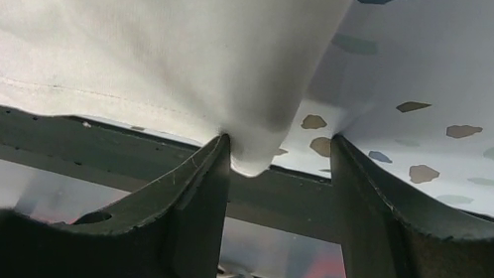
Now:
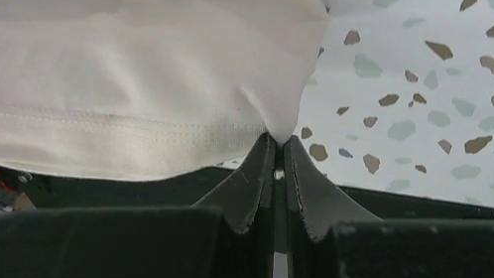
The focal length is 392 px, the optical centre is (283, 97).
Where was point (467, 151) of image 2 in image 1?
out of view
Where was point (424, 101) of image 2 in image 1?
out of view
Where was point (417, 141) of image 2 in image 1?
out of view
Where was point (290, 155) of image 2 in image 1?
on the gripper
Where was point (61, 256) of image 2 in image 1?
on the gripper
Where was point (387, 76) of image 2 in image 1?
out of view
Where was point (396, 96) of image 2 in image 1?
out of view
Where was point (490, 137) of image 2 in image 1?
out of view
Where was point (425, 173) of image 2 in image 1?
out of view
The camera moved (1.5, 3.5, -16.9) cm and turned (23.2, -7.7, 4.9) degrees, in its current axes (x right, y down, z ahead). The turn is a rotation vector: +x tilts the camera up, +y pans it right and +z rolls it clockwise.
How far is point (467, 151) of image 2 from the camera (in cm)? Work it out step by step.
Match in image 1: out of view, so can't triangulate
Estimated depth ≈ 26.7 cm
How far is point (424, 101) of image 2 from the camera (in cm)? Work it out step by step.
Match in image 1: out of view, so can't triangulate
Estimated depth ≈ 25.0 cm
